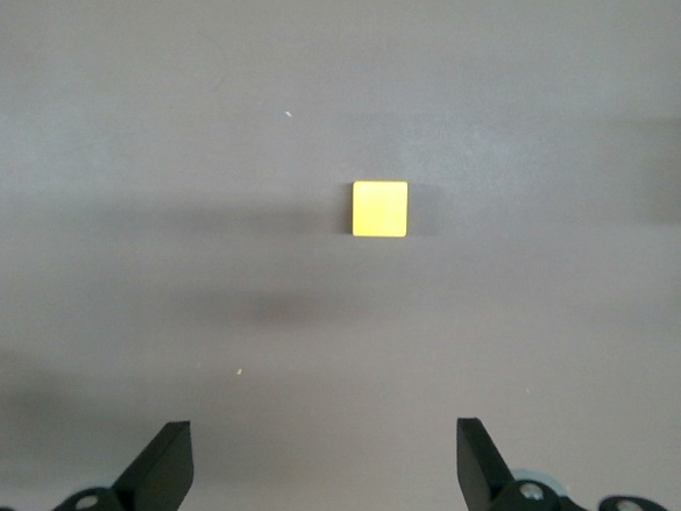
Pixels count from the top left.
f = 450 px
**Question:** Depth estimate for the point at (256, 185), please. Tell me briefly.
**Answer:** The range from the camera to the point at (256, 185) is 18.3 in.

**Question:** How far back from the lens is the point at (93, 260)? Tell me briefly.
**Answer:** The distance from the camera to the point at (93, 260) is 19.1 in.

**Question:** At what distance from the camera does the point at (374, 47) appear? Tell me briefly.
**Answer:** The estimated depth of the point at (374, 47) from the camera is 17.3 in.

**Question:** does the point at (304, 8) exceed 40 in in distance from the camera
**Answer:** No

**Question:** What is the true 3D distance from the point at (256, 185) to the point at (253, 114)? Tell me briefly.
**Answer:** From the point at (256, 185) to the point at (253, 114) it is 2.8 in.

